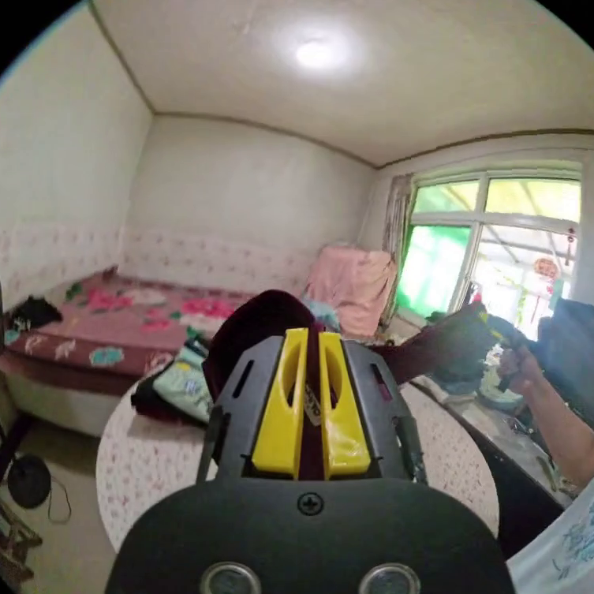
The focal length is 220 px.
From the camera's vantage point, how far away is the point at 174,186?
2398 millimetres

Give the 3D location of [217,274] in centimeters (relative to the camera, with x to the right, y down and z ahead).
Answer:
(-100.7, -29.7, 273.7)

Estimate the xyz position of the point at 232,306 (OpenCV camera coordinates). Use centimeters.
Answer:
(-64.8, 8.3, 217.7)

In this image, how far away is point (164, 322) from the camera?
4.736 feet

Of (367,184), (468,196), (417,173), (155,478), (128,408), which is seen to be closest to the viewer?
(155,478)

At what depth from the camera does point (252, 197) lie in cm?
268.9

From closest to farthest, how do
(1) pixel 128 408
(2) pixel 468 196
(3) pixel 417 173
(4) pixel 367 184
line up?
(1) pixel 128 408, (2) pixel 468 196, (3) pixel 417 173, (4) pixel 367 184

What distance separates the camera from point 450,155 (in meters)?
1.788

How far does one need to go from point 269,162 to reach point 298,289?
1739mm

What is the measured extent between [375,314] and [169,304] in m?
2.016

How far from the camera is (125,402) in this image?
0.553 m

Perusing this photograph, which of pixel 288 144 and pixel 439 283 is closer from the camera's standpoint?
pixel 439 283

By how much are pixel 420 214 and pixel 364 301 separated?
1323 millimetres

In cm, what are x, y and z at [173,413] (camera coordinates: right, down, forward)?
(-35.0, 30.8, 50.6)

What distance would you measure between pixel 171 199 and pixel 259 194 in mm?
1099

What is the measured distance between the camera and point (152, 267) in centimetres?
248.3

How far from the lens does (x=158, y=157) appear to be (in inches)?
88.68

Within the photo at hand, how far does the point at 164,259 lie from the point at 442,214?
326.4 centimetres

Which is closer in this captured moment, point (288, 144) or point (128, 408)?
point (128, 408)

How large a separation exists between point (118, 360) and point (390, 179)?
3.496 m

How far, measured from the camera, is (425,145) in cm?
198.3

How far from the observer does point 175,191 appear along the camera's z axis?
2.412 metres
